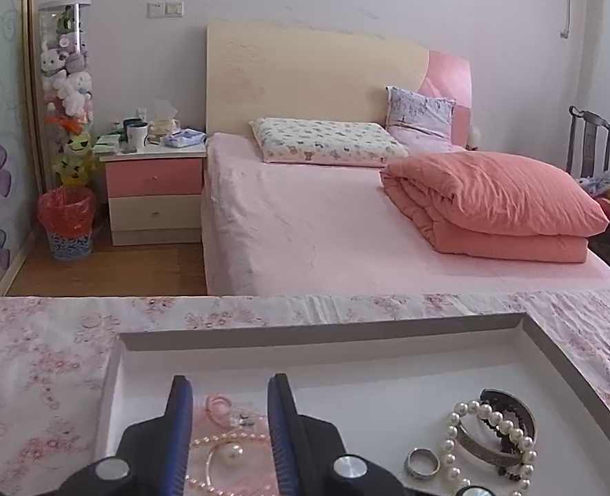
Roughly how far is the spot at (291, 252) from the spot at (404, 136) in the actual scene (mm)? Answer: 1261 mm
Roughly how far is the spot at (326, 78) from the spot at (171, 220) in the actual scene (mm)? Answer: 1051 mm
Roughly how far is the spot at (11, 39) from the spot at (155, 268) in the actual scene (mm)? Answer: 1282 mm
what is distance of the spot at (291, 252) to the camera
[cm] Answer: 109.9 cm
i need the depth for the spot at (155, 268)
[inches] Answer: 68.7 in
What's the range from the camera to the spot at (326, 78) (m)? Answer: 2.050 m
